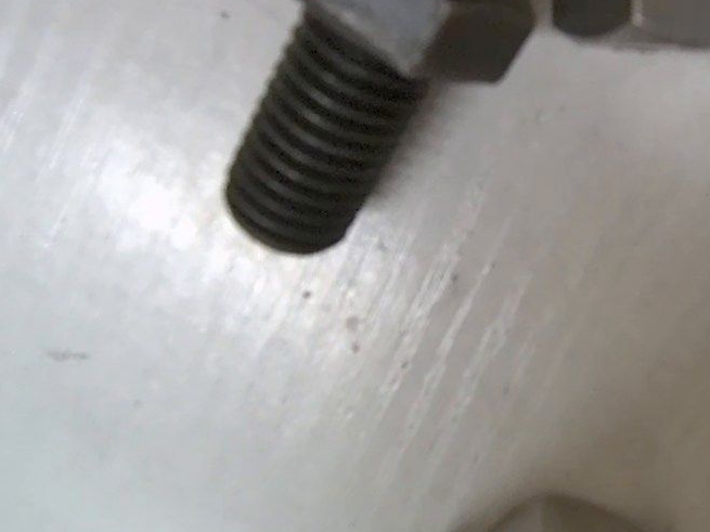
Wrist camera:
(1) please estimate depth for the black screw at <364, 36>
[a] 40 millimeters
[b] 93 millimeters
[c] 61 millimeters
Solution: c
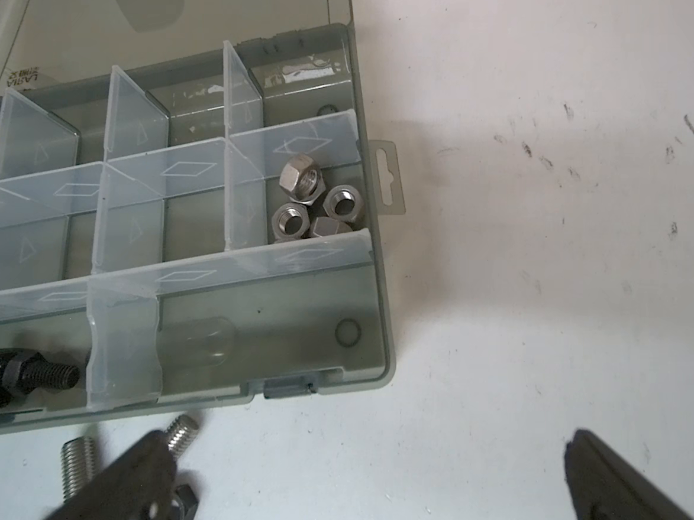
(2) please estimate depth for the spot at pixel <115, 36>
[a] 342 millimeters
[b] 825 millimeters
[c] 531 millimeters
[d] 220 millimeters
Solution: a
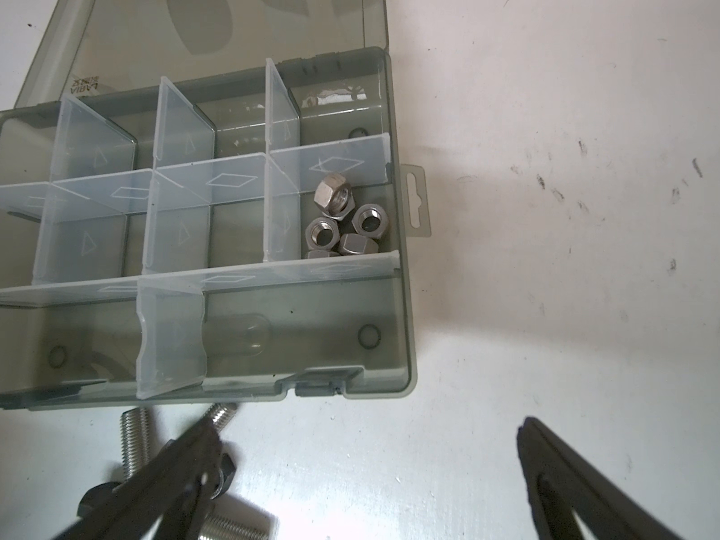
(3) please estimate depth for the spot at pixel <503, 479>
[a] 849 millimeters
[b] 390 millimeters
[c] 179 millimeters
Solution: c
